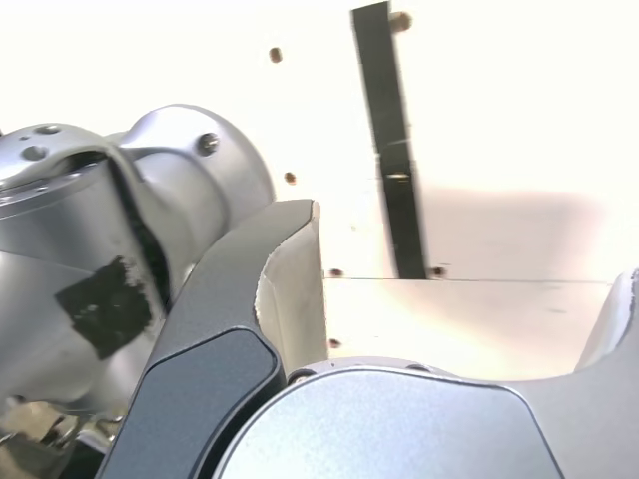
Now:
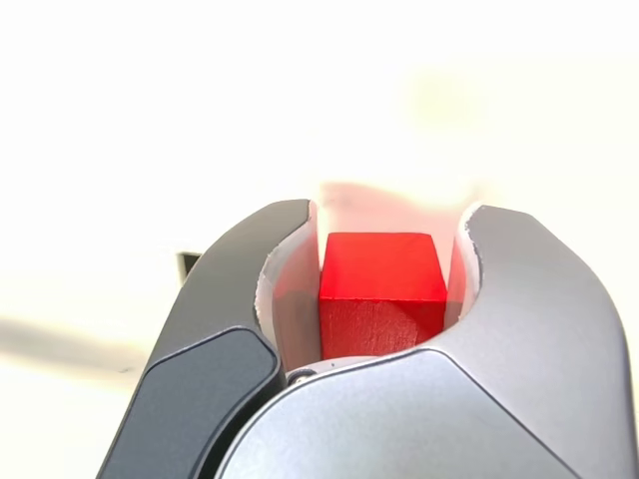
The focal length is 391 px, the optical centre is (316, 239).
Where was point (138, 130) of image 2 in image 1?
out of view
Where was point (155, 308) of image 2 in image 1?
out of view
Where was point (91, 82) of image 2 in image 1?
out of view
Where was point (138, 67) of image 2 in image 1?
out of view
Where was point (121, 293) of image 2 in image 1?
out of view
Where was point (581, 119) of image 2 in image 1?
out of view
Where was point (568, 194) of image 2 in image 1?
out of view
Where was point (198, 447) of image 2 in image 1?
on the gripper
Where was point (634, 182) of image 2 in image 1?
out of view
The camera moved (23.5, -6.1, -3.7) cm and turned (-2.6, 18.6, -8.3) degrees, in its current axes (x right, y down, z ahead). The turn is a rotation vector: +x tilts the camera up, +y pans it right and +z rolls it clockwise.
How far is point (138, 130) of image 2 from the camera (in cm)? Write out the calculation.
In image 1: out of view, so can't triangulate
Depth by eye ~ 17.8 cm
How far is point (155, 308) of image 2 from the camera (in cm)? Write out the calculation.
In image 1: out of view, so can't triangulate
Depth by eye ~ 23.8 cm
